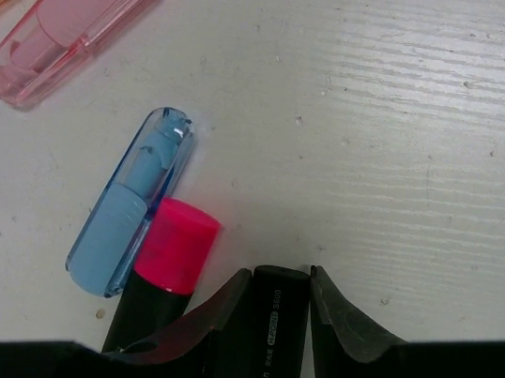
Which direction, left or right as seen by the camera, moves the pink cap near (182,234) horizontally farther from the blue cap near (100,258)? right
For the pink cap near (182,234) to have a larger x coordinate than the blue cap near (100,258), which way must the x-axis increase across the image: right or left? right
